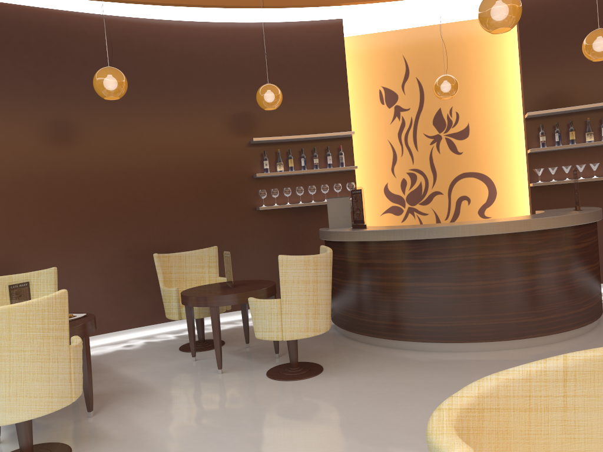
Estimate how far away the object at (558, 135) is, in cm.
640.4
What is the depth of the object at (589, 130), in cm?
629.6
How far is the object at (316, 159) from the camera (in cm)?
680.7
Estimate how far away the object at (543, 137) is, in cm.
645.5
